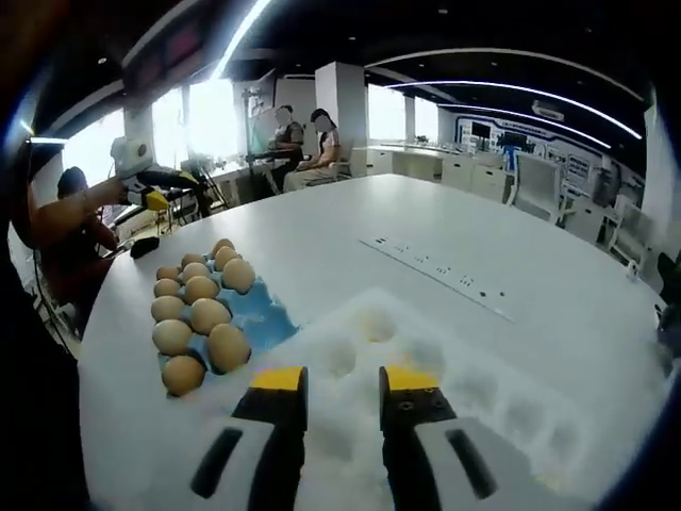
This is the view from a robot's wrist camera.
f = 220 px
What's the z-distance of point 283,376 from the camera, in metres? 0.094 metres.
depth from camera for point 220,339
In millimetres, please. 154 millimetres from the camera.
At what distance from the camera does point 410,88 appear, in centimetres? Point 410,88 sits about 495.3 centimetres away.
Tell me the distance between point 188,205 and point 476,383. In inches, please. Estimated: 95.6 inches.
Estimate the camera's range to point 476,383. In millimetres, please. I'd estimate 129 millimetres.
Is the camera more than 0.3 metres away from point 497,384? No
